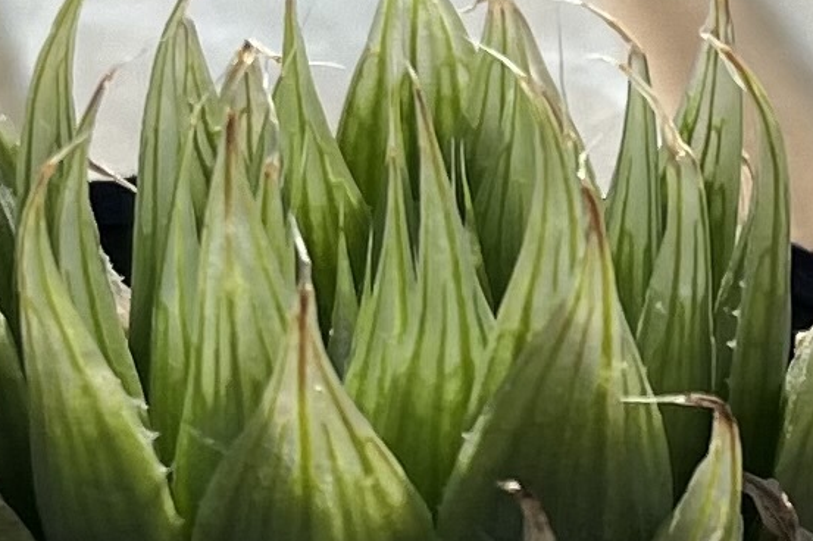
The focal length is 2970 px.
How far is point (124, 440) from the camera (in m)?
0.152
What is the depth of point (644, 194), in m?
0.161
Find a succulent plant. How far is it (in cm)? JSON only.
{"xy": [369, 400], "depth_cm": 15.1}
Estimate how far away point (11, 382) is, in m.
0.162
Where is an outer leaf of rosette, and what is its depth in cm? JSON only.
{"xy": [756, 291], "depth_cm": 15.9}
